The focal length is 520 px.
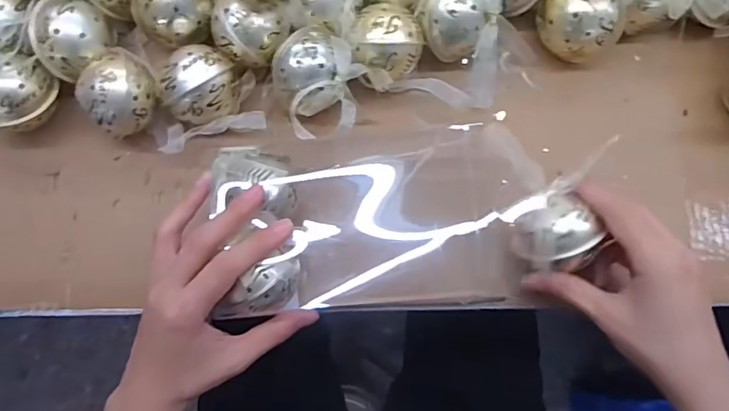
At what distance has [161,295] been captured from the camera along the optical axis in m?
0.312

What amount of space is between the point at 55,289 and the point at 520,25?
39.8 centimetres

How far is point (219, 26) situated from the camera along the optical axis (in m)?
0.365

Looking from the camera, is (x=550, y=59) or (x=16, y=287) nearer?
(x=16, y=287)

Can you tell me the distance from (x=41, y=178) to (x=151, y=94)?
11.3cm

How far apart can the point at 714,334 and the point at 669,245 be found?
0.190 ft

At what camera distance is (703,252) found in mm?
390

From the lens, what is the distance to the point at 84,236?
371 mm

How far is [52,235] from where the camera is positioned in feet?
1.211

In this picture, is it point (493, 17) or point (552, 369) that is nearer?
point (493, 17)

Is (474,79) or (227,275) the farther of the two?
(474,79)

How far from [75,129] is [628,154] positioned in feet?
1.393

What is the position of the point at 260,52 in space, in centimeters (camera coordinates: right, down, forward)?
(-7.5, -10.9, 37.3)

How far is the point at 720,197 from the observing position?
0.398 metres

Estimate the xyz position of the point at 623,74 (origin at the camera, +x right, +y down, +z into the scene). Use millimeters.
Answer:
(202, -102, 421)

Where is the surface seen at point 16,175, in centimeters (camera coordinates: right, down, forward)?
(-26.6, -2.3, 38.4)

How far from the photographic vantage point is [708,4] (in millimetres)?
391

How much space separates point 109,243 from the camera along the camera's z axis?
14.71 inches

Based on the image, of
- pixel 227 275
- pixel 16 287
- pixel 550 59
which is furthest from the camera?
pixel 550 59

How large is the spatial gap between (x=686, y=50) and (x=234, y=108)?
13.93 inches

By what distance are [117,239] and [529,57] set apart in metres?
0.343

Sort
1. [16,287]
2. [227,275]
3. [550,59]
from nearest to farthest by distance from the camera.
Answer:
[227,275], [16,287], [550,59]

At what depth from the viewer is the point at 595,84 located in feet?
1.370
